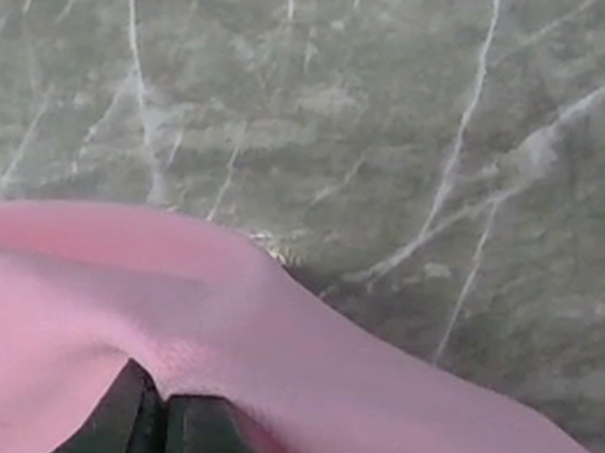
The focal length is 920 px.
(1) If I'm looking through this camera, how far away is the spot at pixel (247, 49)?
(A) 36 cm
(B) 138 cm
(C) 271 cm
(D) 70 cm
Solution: A
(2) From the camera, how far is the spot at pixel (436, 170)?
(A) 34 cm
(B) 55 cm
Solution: A
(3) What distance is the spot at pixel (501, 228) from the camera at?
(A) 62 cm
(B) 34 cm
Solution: B
